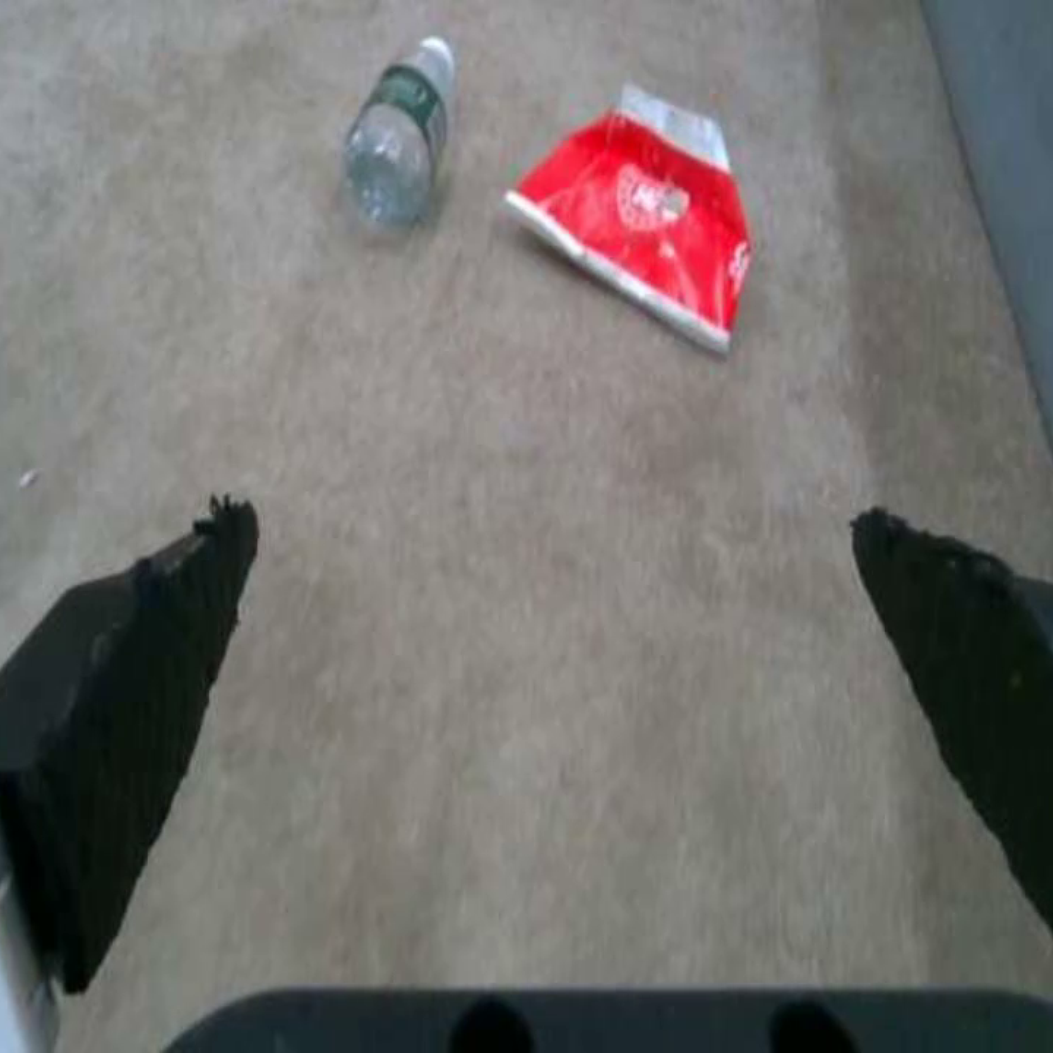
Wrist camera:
**Question:** Tell me the actual length of the red packet @ 638,199.
**Answer:** 14.1 centimetres.

**Question:** Estimate the distance from the camera to the bottle @ 394,148.
**Answer:** 43.8 centimetres.

